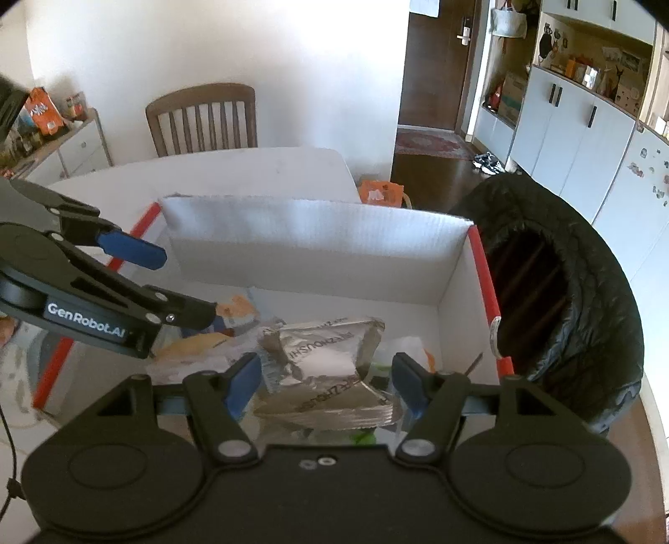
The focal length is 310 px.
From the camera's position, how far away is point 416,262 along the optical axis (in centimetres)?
26.7

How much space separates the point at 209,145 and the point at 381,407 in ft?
4.187

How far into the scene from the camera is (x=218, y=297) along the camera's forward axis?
312 mm

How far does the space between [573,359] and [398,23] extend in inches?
46.18

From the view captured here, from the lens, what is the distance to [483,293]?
0.189 meters

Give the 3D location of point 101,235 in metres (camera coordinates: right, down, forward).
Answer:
(-0.149, -0.033, 0.163)

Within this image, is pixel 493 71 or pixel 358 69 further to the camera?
pixel 493 71

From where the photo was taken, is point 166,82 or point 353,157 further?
point 353,157

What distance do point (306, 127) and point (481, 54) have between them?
7.032 feet

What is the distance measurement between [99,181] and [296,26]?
85.7 cm

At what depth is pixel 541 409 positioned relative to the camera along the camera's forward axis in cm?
6.4

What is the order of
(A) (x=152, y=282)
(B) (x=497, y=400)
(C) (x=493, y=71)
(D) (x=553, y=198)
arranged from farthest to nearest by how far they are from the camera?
(C) (x=493, y=71), (D) (x=553, y=198), (A) (x=152, y=282), (B) (x=497, y=400)

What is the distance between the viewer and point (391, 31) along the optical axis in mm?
841

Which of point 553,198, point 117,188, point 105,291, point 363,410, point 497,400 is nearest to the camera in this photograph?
point 497,400

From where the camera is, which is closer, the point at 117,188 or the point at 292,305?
the point at 292,305

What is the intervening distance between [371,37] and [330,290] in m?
1.079

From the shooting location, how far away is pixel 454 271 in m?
0.263

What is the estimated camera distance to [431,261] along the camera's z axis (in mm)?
263

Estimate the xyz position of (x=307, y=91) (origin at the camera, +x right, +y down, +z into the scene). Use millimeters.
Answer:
(-80, -748, 1025)

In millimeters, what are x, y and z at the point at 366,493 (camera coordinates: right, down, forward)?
(7, 36, 45)

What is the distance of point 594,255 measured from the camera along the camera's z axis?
0.325 meters

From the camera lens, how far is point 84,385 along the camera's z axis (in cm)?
16.0

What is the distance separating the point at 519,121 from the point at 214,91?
2.113 m
